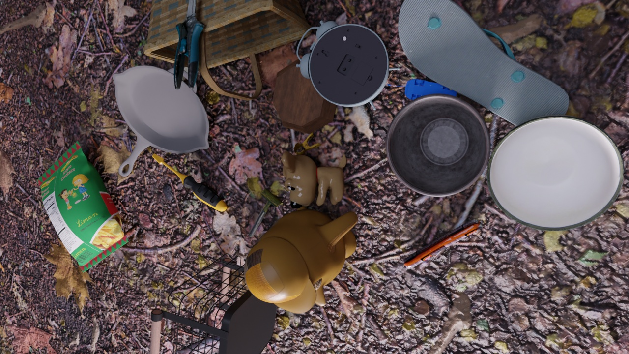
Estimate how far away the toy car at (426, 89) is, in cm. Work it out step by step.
Opposite edges: (405, 96), (456, 92)
Physical size ≈ 7.8 cm
Size in the image = √((456 - 405)² + (96 - 92)²) = 51 px
Focal length ≈ 450 px
Depth = focal length × physical size / size in the image = 450 × 7.8 / 51 = 68.8 cm
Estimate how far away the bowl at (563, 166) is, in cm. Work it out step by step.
Opposite edges: (488, 173), (623, 172)
Physical size ≈ 17.9 cm
Size in the image = √((623 - 488)² + (173 - 172)²) = 135 px
Depth = focal length × physical size / size in the image = 450 × 17.9 / 135 = 59.7 cm
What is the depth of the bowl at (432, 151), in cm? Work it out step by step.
Opposite edges: (386, 145), (489, 145)
Physical size ≈ 15.2 cm
Size in the image = 489 - 386 = 103 px
Depth = focal length × physical size / size in the image = 450 × 15.2 / 103 = 66.4 cm
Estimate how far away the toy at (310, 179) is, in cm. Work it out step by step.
Opposite edges: (284, 179), (343, 179)
Physical size ≈ 10.1 cm
Size in the image = 343 - 284 = 59 px
Depth = focal length × physical size / size in the image = 450 × 10.1 / 59 = 77.0 cm
